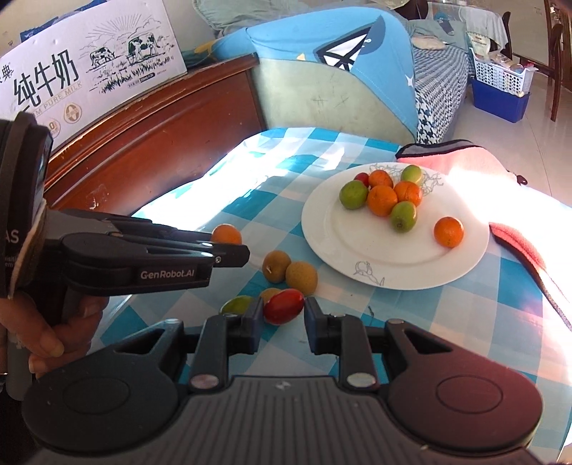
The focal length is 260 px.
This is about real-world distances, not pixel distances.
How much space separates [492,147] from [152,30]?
135.5 centimetres

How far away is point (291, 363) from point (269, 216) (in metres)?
0.186

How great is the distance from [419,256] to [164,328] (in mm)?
220

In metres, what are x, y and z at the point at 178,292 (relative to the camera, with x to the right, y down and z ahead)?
(-0.112, 0.056, 0.269)

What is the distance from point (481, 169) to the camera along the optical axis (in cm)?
26.8

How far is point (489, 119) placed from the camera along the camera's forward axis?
1.097 meters

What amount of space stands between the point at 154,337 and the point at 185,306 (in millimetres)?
187

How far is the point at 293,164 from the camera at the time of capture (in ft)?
1.340

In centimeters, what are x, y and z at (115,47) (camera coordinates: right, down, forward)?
(-27.1, -31.3, 28.1)

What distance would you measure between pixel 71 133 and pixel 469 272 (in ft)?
1.756

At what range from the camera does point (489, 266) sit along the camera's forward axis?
0.200m

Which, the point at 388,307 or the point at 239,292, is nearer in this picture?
the point at 388,307

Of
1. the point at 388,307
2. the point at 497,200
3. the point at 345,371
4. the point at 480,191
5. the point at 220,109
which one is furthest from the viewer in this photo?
the point at 220,109

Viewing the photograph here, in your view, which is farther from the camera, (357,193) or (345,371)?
(357,193)

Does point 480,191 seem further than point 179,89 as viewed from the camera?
No

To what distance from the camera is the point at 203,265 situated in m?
0.139

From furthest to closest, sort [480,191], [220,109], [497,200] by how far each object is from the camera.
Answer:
[220,109], [480,191], [497,200]

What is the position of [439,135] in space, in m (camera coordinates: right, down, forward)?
(0.377, -0.252, 0.520)

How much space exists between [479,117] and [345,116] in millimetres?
1373

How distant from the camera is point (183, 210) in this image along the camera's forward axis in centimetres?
38.9

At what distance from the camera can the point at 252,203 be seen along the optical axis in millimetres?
352

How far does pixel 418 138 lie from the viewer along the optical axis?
41.1 centimetres

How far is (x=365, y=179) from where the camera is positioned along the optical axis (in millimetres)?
302
